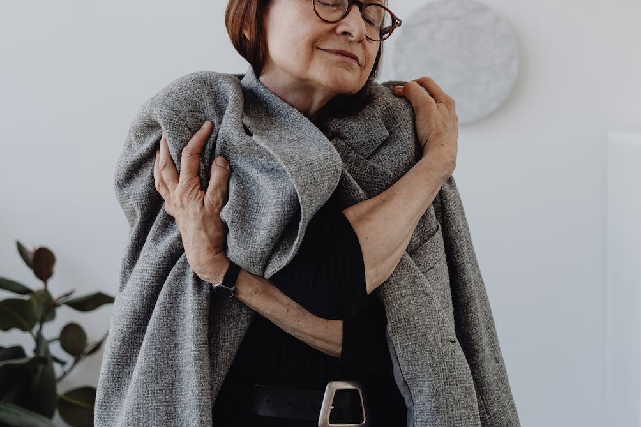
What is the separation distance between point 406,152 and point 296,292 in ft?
0.90

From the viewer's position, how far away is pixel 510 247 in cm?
253

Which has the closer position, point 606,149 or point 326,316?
point 326,316

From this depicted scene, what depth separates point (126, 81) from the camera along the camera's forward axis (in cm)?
258

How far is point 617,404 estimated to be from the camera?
2409 mm

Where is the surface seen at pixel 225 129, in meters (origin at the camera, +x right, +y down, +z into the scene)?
(-0.12, -0.11, 1.27)

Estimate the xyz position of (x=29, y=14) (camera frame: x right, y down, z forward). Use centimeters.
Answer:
(-76, -52, 258)

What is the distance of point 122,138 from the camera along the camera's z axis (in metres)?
2.58

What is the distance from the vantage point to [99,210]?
104 inches

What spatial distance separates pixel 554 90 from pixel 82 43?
1234 mm

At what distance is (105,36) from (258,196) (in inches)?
59.2

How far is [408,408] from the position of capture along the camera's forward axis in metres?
1.31

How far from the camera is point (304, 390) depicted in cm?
129

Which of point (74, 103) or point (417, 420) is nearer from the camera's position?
point (417, 420)

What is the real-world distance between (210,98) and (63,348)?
1.29 meters

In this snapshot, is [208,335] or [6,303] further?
[6,303]

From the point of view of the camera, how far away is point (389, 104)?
1.40 meters

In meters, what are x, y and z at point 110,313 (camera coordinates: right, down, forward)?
(-0.56, 0.27, 2.67)

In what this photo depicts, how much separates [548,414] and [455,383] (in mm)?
1372

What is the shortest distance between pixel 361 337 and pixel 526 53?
1402 mm

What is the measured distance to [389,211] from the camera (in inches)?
49.9
